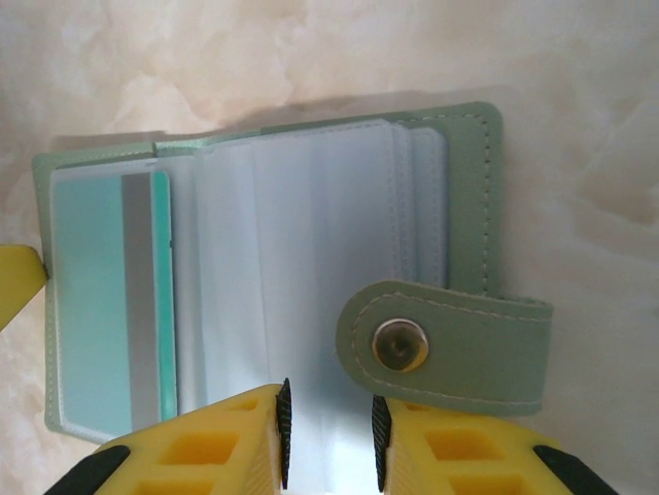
Suppose the teal card at (103, 299) is slid to the right in the camera's view while the gripper stays still. Relative to the gripper, is the teal card at (103, 299) moving away from it or toward it?
[A] away from it [B] toward it
B
Would a hand coming straight in from the right edge of the frame pass the teal card at (103, 299)'s horizontal position before reaching the sleeves at (278, 268)'s?
[A] no [B] yes
A
